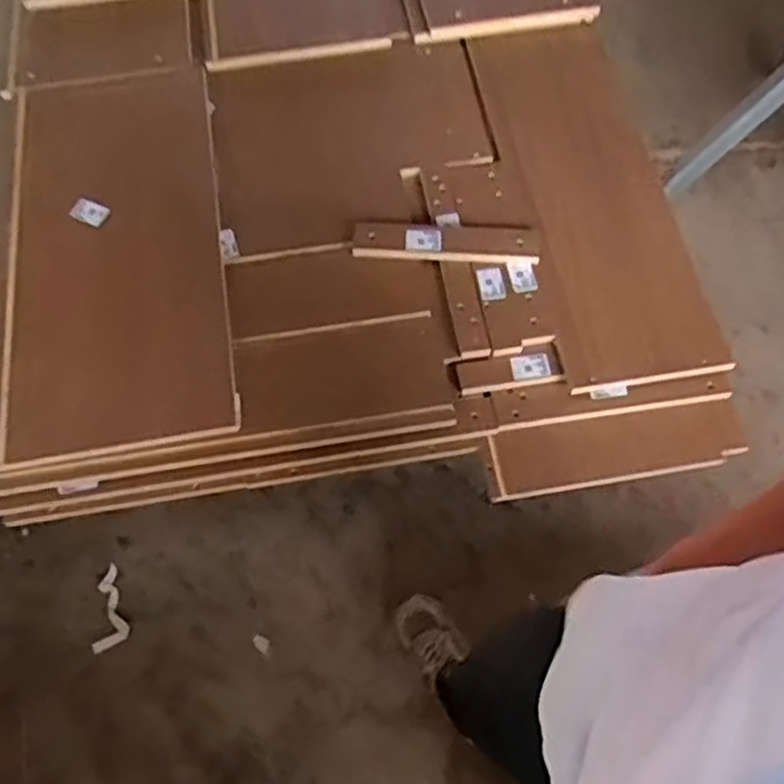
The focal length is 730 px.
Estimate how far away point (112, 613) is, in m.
1.462
